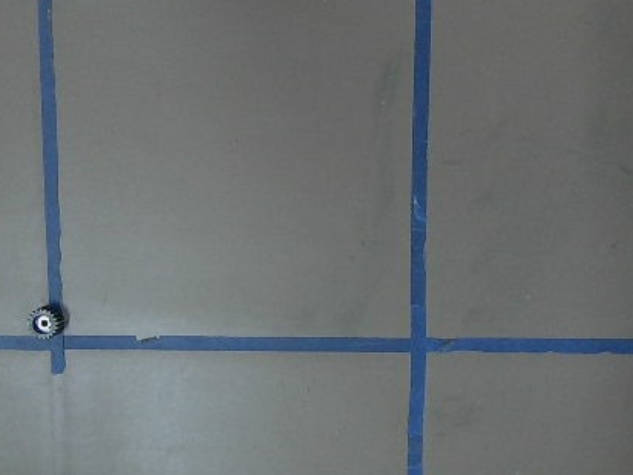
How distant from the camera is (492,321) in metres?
0.472

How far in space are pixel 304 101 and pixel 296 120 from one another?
0.041ft

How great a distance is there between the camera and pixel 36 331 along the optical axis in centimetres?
47.8

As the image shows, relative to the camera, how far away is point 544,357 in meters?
0.472

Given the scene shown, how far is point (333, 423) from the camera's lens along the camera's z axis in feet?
1.579

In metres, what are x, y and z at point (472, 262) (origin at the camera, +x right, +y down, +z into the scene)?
(0.102, 0.017, 0.469)

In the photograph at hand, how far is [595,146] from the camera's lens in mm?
460

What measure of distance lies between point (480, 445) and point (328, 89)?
258mm

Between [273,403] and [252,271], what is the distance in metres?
0.092

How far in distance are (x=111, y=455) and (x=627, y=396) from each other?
13.92 inches

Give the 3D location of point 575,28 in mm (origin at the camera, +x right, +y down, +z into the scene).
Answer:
(161, -130, 455)

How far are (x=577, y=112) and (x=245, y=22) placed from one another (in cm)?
21.8

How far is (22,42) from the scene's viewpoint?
0.467 meters

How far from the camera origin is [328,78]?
0.462 m

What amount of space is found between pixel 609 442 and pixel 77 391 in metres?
0.363

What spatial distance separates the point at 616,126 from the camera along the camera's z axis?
459mm

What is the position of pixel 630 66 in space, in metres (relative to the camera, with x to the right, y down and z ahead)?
(0.196, -0.107, 0.455)

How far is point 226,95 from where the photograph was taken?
465 mm
